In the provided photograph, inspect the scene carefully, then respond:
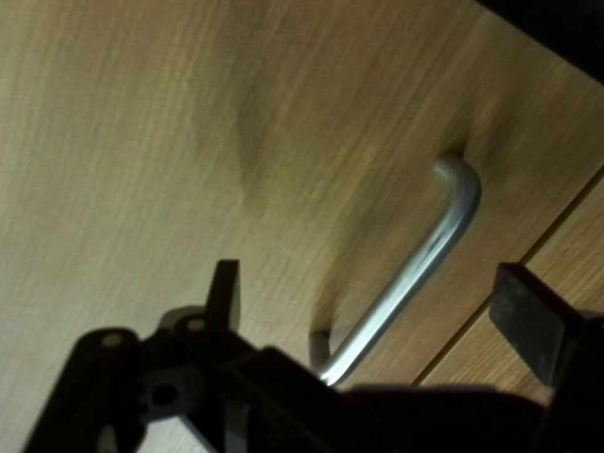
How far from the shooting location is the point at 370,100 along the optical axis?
0.165 m

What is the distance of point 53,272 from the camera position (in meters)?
0.190

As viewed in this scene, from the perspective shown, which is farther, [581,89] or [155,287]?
[155,287]

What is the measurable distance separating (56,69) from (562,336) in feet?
0.578

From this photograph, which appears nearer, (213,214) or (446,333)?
(213,214)

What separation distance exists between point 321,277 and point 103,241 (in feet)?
0.298

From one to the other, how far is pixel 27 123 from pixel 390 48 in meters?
0.131

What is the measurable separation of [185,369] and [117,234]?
0.094 meters

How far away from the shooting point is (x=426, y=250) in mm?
168

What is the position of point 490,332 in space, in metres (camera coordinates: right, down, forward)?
(0.082, 0.047, 0.206)

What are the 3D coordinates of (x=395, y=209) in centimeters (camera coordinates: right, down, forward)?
(3.6, -0.7, 18.3)

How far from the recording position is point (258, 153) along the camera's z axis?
0.562 ft

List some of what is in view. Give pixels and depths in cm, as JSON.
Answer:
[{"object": "handle", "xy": [407, 283], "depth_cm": 17.1}]

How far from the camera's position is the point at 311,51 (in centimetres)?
15.7

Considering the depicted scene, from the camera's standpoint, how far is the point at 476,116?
169 mm

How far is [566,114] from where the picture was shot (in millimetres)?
170

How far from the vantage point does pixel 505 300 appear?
0.154m

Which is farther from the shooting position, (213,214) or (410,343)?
(410,343)
